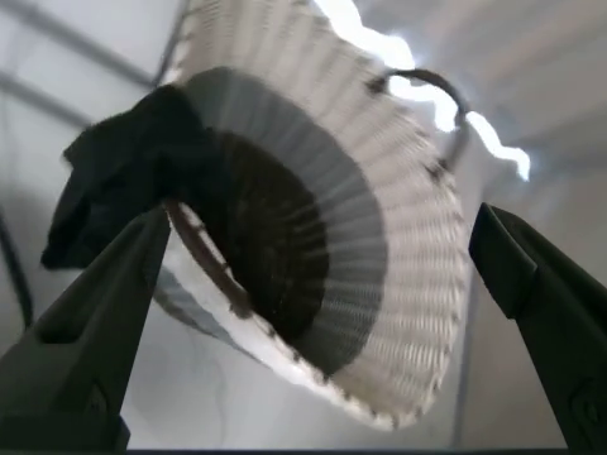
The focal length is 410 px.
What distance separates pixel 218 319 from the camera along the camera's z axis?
1.551ft

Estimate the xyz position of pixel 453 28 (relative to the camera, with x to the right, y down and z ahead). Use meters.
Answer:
(0.374, -0.499, 1.037)

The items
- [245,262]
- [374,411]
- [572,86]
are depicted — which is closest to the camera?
[374,411]

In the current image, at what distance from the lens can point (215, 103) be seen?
63.7cm

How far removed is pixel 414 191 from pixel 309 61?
219 mm

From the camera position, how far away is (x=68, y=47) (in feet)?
2.427

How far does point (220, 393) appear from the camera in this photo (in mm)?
785

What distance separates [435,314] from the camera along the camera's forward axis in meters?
0.524

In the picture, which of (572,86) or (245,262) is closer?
(245,262)

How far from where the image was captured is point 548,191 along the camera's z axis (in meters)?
1.164

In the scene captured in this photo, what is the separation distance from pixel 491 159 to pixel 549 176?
0.184 m

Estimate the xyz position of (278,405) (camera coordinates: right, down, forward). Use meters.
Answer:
(-0.051, 0.363, 0.838)

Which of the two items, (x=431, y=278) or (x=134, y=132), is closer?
(x=134, y=132)

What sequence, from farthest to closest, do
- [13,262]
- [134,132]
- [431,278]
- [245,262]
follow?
[245,262], [13,262], [431,278], [134,132]

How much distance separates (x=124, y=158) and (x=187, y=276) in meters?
0.147

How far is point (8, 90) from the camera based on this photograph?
68.2cm

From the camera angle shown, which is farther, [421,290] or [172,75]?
[421,290]

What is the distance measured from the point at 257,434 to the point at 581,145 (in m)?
1.186

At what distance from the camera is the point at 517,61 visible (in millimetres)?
1052

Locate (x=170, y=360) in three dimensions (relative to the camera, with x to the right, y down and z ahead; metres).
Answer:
(-0.245, 0.245, 0.746)

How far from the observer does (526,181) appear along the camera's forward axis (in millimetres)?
1235

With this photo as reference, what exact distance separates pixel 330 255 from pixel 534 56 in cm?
75.6

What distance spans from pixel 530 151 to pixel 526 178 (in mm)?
135
